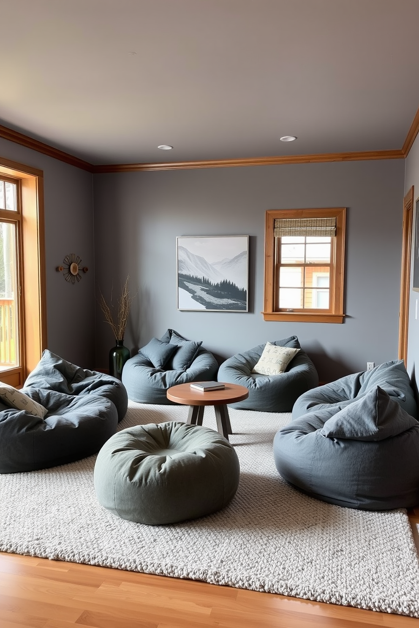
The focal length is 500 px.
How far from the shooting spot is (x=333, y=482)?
2891 millimetres

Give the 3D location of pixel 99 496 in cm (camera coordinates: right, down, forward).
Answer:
(-63, 104, 284)

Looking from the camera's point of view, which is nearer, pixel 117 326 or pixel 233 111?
pixel 233 111

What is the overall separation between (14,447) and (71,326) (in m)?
2.89

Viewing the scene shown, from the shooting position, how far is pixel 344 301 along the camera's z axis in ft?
19.1

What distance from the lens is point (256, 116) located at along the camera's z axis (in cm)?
434

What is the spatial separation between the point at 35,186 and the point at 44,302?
1.25m

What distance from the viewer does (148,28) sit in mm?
2799

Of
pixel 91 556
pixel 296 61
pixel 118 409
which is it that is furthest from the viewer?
pixel 118 409

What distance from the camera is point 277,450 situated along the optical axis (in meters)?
3.26

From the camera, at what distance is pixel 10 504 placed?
115 inches

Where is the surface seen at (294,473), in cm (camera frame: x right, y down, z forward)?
(52, 98, 307)

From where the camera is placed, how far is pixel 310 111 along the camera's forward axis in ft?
13.8

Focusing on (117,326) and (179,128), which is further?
(117,326)

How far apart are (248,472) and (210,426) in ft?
3.68

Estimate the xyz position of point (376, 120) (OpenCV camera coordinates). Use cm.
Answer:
(146, -171, 439)

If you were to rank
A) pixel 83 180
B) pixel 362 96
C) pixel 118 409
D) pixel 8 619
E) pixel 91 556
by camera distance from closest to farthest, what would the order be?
pixel 8 619 < pixel 91 556 < pixel 362 96 < pixel 118 409 < pixel 83 180

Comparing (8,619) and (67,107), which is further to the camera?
(67,107)

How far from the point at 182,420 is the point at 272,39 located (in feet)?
10.5

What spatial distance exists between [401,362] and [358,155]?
254 cm

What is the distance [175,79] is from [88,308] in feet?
11.9

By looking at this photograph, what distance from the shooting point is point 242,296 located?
6.11 metres

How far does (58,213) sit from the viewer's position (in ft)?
18.9
